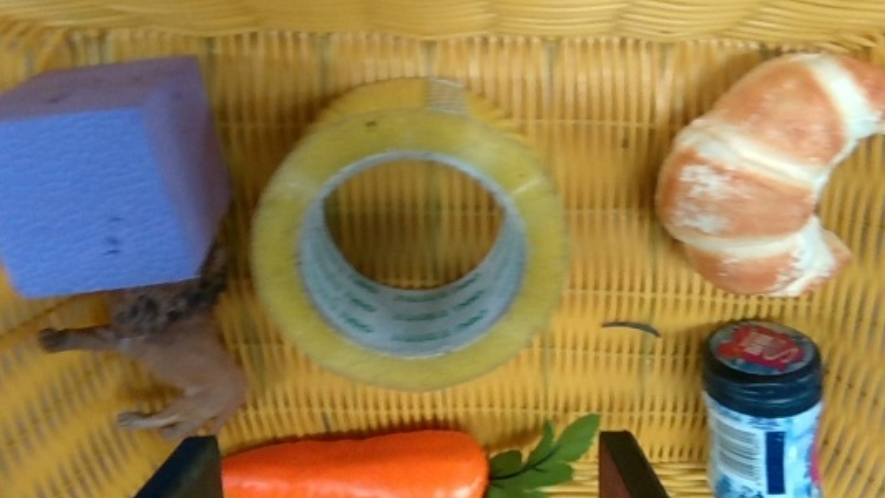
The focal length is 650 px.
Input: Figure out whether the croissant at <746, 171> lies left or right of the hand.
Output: I'm going with right.
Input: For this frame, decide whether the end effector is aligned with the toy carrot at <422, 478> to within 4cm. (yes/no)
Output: no
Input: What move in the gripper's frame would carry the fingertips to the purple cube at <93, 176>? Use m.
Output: It's 0.097m left, 0.066m up and 0.036m forward.
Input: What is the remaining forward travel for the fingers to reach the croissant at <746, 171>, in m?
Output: About 0.064m, forward only.
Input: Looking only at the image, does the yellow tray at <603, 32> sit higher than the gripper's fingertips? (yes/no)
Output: Yes.
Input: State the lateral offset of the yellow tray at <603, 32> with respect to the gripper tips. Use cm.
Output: Approximately 6.8cm right.
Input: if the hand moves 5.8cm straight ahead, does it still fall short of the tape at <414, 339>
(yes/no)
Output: yes
